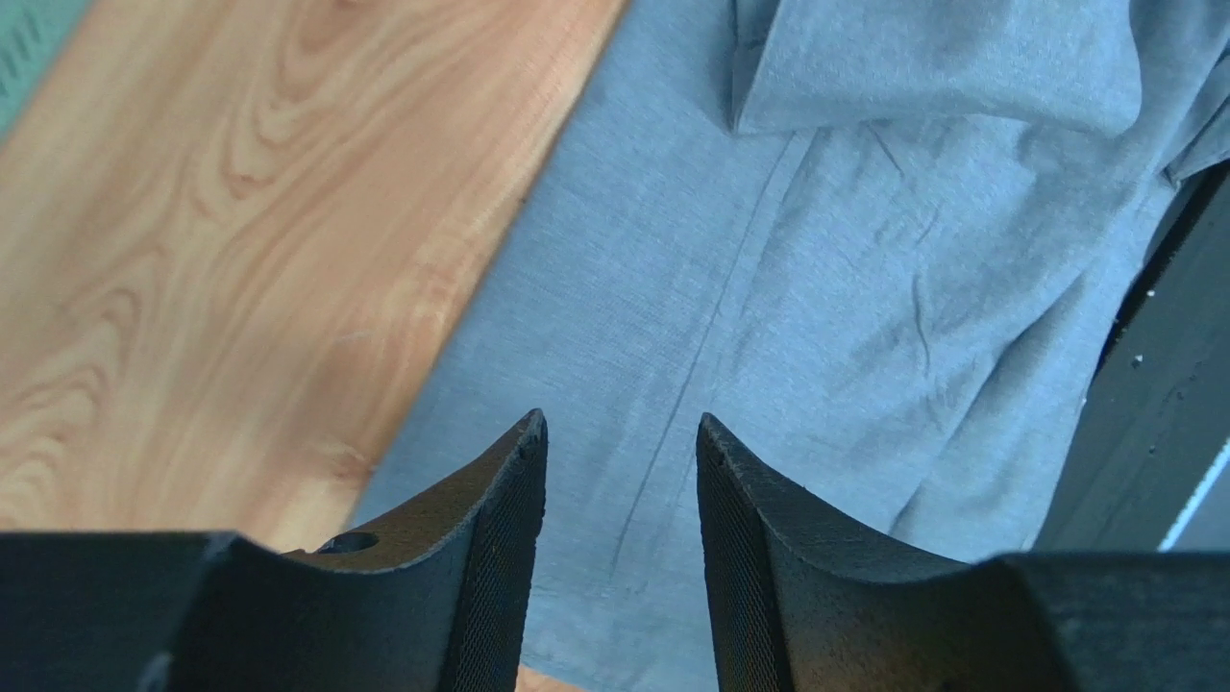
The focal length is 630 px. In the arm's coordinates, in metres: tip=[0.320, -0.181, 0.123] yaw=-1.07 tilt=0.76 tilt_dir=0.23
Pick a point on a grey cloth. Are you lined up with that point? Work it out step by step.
Grey cloth: pixel (843, 284)
Where the gripper would land if it went straight down: (555, 358)
Gap right in the image ≈ 0.135 m
Gap up in the image ≈ 0.030 m
Image right, in the arm's axes = (cos(yaw), sin(yaw)) = (cos(-1.07), sin(-1.07)) = (0.480, -0.877)
Image up, in the arm's axes = (-sin(yaw), cos(yaw)) = (0.877, 0.480)
Move = gap right * image right + gap up * image up = 0.135 * (0.480, -0.877) + 0.030 * (0.877, 0.480) = (0.091, -0.104) m
New position = tip + move = (0.320, -0.181) + (0.091, -0.104) = (0.411, -0.285) m
Length of the move = sqrt(0.091^2 + (-0.104)^2) = 0.138 m
Lined up (within 0.02 m)? 0.138 >= 0.02, so no
